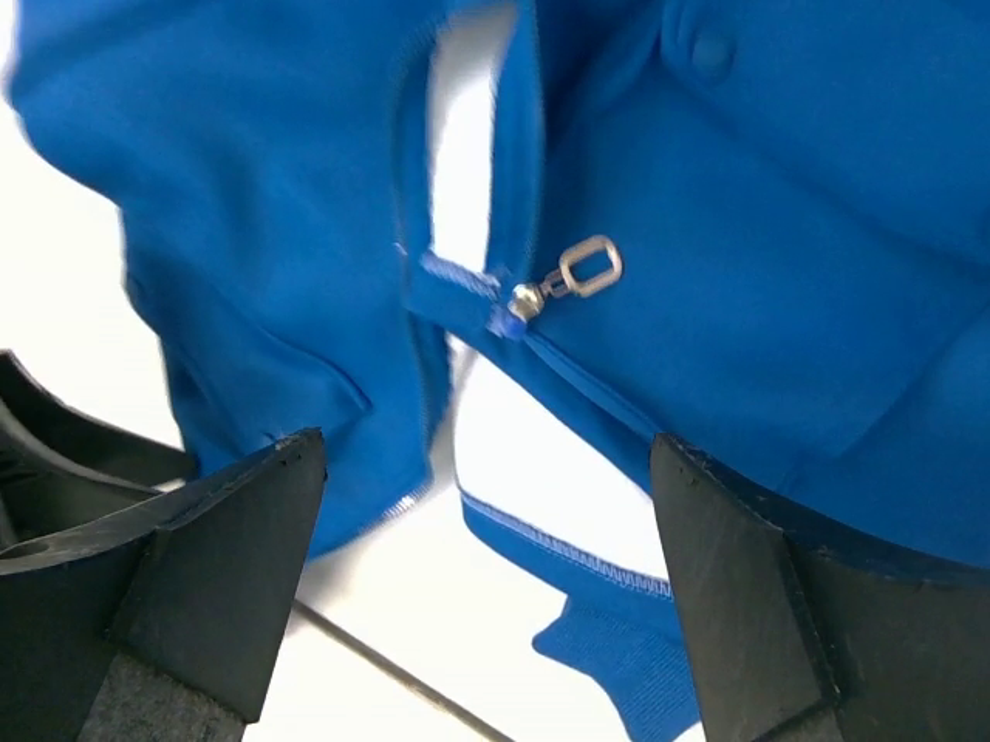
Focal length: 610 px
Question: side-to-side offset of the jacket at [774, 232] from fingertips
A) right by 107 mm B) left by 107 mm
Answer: A

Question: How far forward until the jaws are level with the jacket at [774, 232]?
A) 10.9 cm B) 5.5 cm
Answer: A

